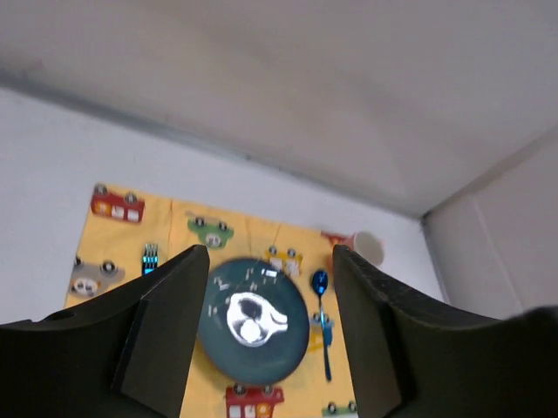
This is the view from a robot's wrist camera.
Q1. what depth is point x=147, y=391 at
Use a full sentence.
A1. Point x=147, y=391 sits 8.6 cm from the camera.

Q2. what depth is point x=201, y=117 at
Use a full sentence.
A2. Point x=201, y=117 sits 68.9 cm from the camera.

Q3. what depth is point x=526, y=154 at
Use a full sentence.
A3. Point x=526, y=154 sits 84.8 cm from the camera.

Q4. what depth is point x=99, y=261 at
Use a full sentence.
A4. Point x=99, y=261 sits 50.3 cm from the camera.

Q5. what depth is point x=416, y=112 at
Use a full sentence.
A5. Point x=416, y=112 sits 72.0 cm from the camera.

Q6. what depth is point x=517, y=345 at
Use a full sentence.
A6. Point x=517, y=345 sits 3.8 cm from the camera.

